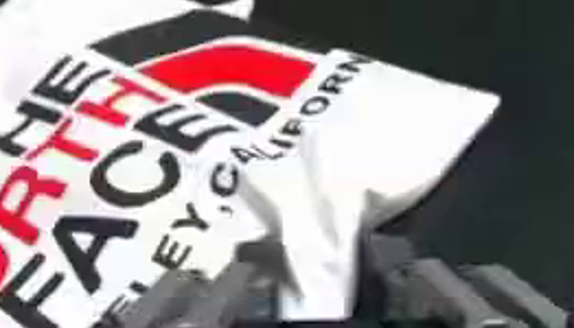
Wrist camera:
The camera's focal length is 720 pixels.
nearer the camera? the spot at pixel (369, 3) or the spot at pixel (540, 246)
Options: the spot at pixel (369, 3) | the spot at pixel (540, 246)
the spot at pixel (540, 246)

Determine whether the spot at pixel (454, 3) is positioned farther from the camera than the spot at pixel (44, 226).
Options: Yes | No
Yes

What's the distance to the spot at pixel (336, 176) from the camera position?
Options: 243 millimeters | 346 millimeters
243 millimeters

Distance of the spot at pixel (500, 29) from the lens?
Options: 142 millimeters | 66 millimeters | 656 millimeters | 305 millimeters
305 millimeters

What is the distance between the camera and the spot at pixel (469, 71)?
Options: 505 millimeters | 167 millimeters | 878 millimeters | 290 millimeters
290 millimeters

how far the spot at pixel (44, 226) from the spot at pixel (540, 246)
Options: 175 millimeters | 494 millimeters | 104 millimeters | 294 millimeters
175 millimeters

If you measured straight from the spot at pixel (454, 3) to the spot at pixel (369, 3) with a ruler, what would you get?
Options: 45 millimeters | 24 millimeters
45 millimeters

